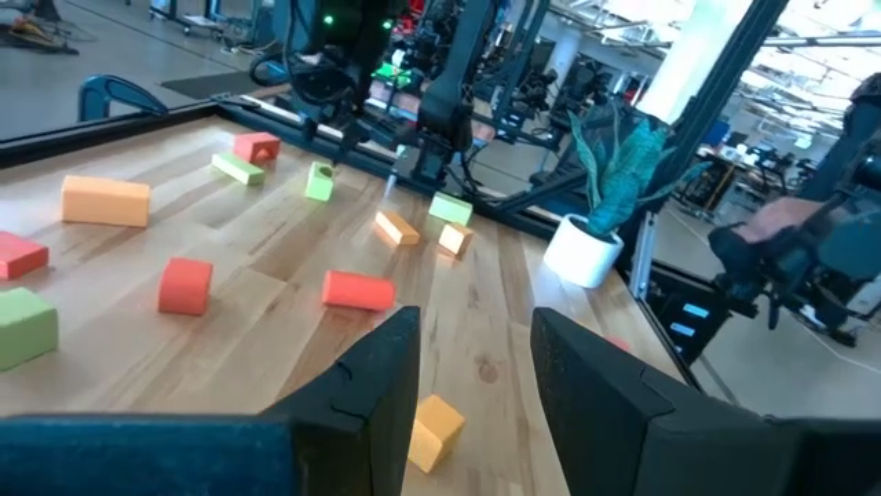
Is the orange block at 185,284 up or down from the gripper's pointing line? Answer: Down
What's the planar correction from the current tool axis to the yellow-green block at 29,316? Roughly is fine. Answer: 24 centimeters left, 6 centimeters down
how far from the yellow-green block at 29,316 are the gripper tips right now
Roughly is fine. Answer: Roughly 28 centimeters
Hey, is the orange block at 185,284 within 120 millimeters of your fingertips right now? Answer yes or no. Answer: No
